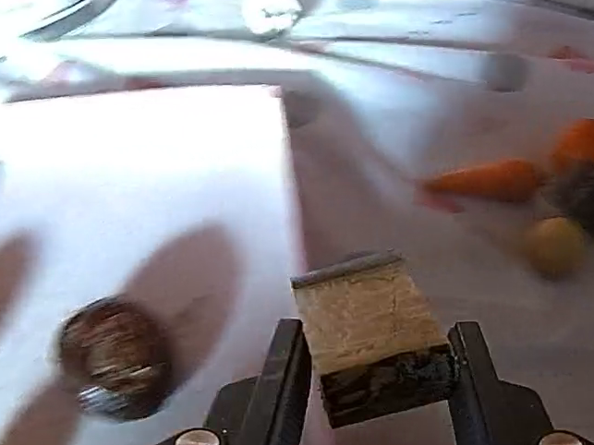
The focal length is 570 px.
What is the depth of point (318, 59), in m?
0.325
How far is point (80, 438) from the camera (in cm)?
15.9
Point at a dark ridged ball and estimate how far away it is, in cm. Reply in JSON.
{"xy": [116, 356], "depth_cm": 16.1}
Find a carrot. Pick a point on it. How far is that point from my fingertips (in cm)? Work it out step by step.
Where the fingertips would meet: pixel (373, 332), depth ≈ 13.1 cm
Carrot: pixel (487, 179), depth ≈ 27.2 cm
Forward = object depth − fingertip depth = 27.2 − 13.1 = 14.1 cm
Right of the fingertips ≈ 5.5 cm
Down from the fingertips ≈ -3.7 cm
Total distance = √(forward² + right² + down²) = √(14.1² + 5.5² + (-3.7)²) = 15.6 cm
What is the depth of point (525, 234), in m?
0.262
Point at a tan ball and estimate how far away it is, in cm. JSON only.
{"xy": [554, 244], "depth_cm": 23.9}
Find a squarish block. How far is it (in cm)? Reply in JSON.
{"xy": [369, 329], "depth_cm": 10.9}
